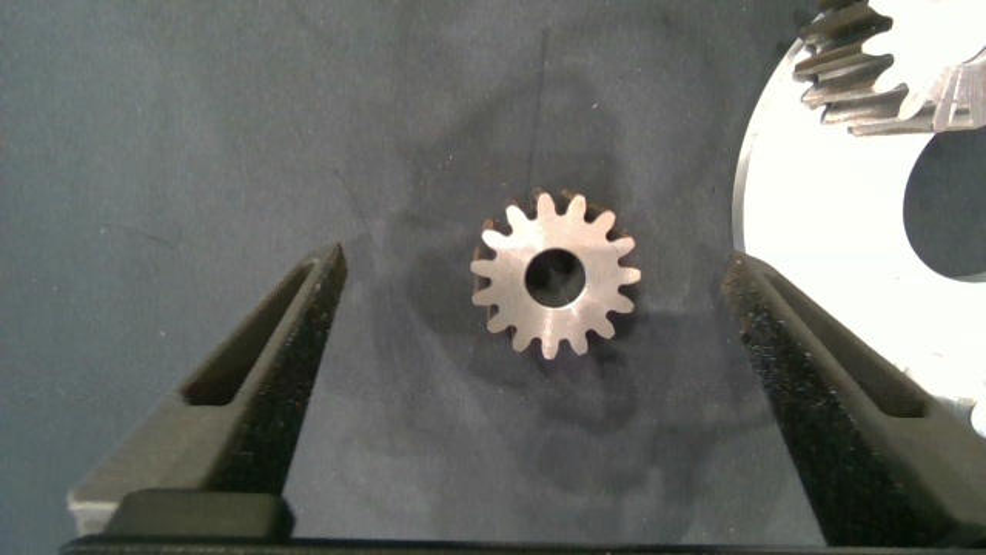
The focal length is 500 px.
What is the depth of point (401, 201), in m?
0.14
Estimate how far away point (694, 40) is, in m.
0.13
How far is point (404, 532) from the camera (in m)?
0.17
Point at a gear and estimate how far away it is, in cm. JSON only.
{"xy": [546, 241], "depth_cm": 12.7}
